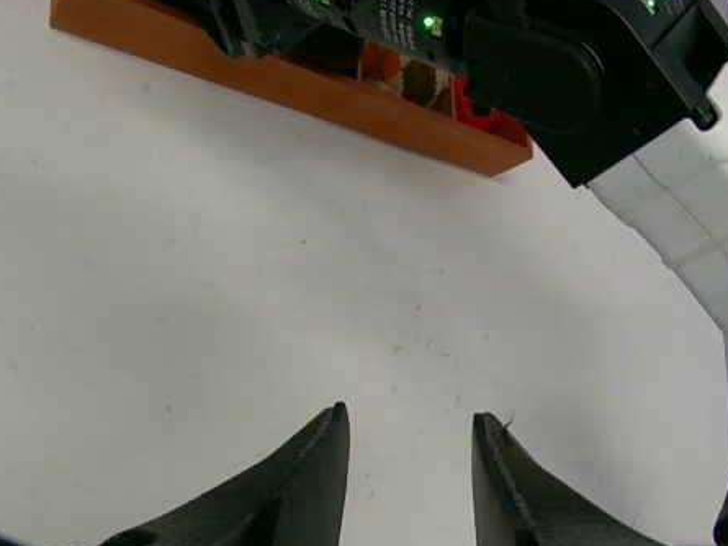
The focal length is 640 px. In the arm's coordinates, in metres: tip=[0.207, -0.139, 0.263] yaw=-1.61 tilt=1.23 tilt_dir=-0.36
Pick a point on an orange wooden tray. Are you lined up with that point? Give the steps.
Orange wooden tray: at (97, 8)
Going straight down, the gripper lands at: (101, 456)
Error right in the picture ~ -0.039 m
Error up in the picture ~ 0.232 m
Picture right, in the arm's axes = (cos(yaw), sin(yaw)) = (cos(-1.61), sin(-1.61)) = (-0.039, -0.999)
Picture up, in the arm's axes = (-sin(yaw), cos(yaw)) = (0.999, -0.039)
Move = error right * picture right + error up * picture up = -0.039 * (-0.039, -0.999) + 0.232 * (0.999, -0.039) = (0.233, 0.030) m
Goal = tip + move = (0.207, -0.139) + (0.233, 0.030) = (0.440, -0.109) m
Length of the move = sqrt(0.233**2 + 0.030**2) = 0.235 m
Lined up (within 0.02 m)? 0.235 >= 0.02, so no
